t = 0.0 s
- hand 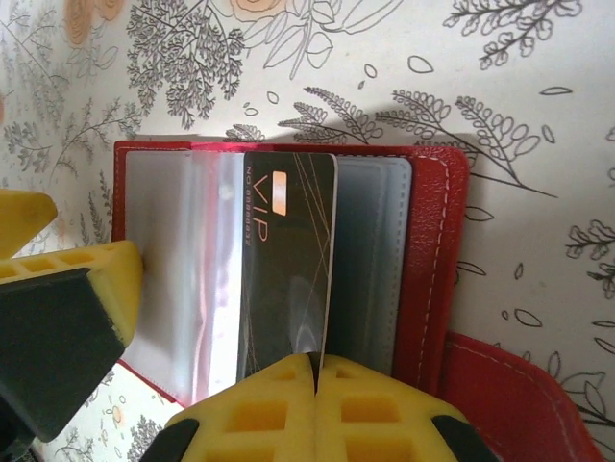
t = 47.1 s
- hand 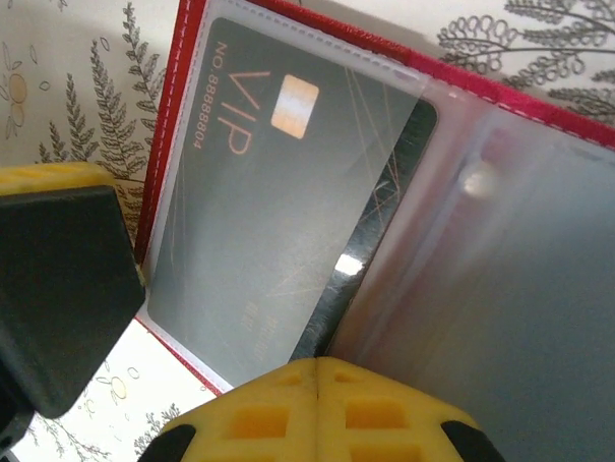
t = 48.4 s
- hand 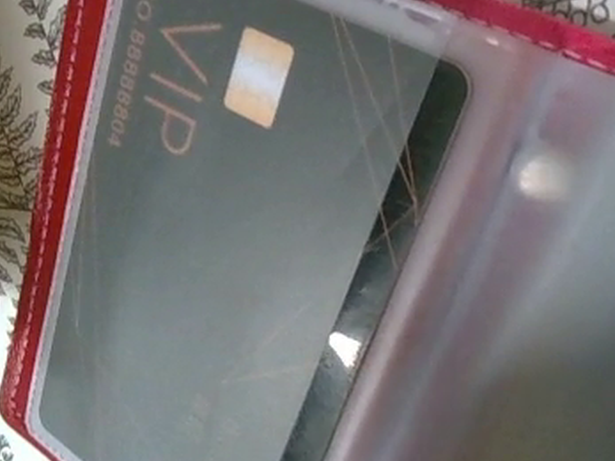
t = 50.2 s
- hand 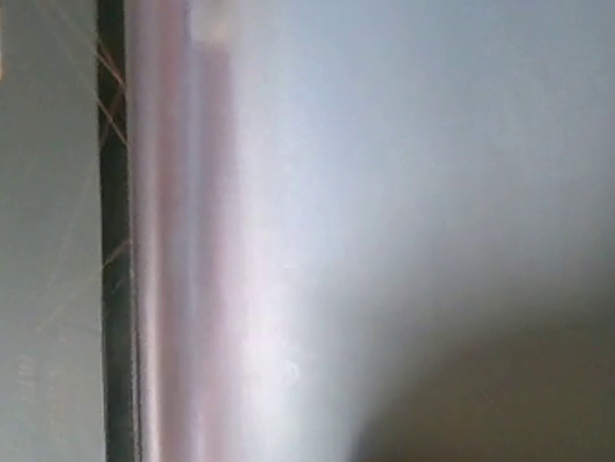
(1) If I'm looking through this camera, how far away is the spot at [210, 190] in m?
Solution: about 0.100 m
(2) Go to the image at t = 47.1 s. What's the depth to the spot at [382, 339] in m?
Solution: about 0.090 m
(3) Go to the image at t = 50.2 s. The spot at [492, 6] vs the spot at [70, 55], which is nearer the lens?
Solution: the spot at [492, 6]
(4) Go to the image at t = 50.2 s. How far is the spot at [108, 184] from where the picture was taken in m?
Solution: about 0.101 m
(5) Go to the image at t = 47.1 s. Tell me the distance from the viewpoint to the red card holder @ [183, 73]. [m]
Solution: about 0.103 m
